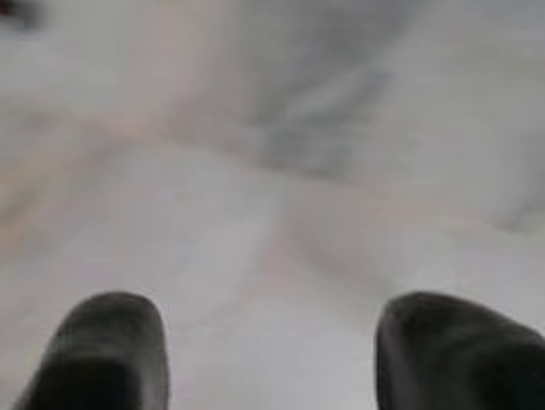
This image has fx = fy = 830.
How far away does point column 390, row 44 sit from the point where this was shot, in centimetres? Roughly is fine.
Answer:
Depth: 82 cm.
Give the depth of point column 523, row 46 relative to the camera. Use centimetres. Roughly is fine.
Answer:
Looks like 83 cm.
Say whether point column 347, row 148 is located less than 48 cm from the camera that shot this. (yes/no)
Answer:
no
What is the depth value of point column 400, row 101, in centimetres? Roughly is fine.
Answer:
I'd estimate 80 cm.
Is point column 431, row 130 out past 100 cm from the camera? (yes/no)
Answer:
no
